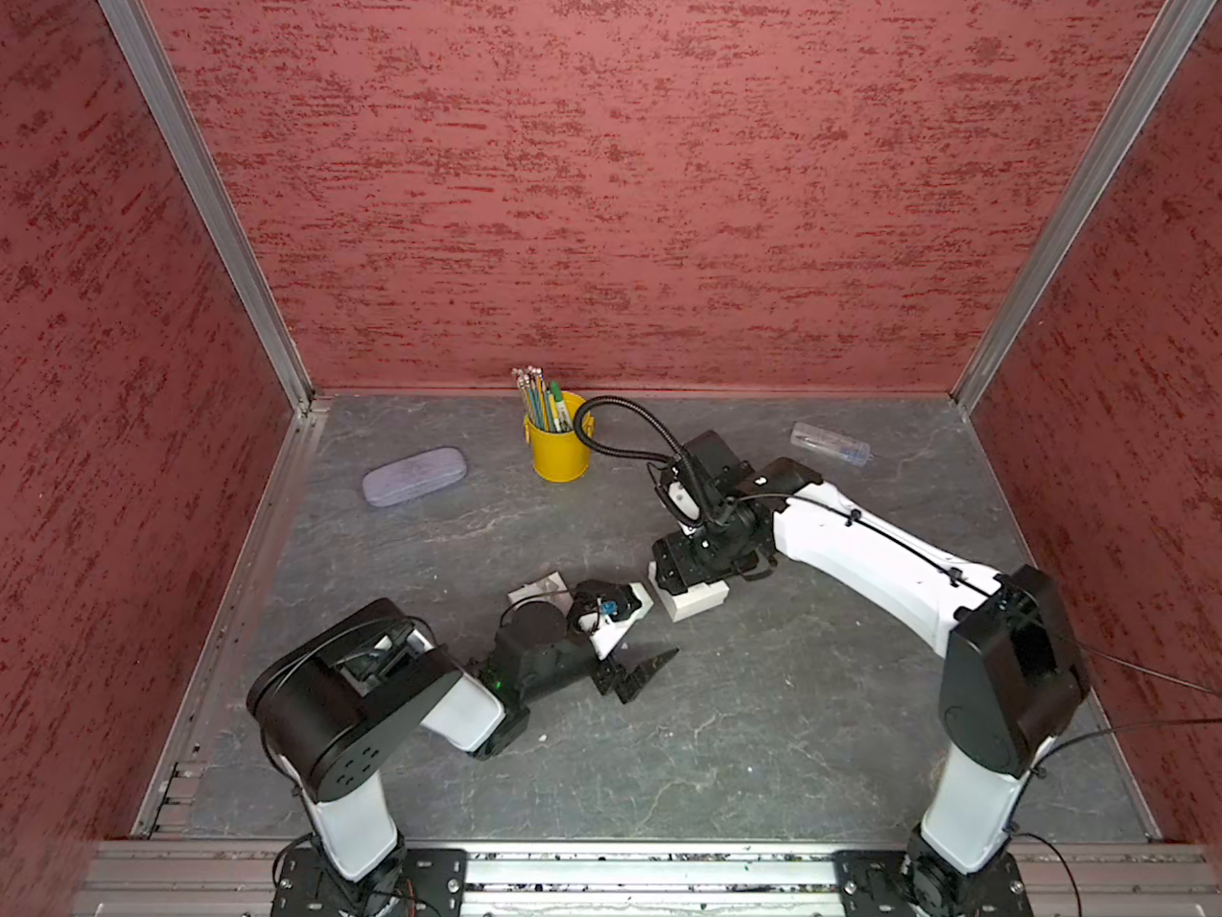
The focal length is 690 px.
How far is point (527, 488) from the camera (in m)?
1.108
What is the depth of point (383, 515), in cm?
107.2
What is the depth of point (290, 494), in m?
1.134
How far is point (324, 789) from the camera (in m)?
0.463
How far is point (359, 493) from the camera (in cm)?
107.8
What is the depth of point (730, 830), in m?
0.800
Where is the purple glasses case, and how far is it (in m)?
(411, 475), 1.074 m
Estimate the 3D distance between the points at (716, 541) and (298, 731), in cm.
43.2
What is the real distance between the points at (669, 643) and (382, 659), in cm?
47.9
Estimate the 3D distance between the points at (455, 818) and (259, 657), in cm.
35.8
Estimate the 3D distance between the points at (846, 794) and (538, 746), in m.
0.372
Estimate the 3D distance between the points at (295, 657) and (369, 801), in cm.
16.1
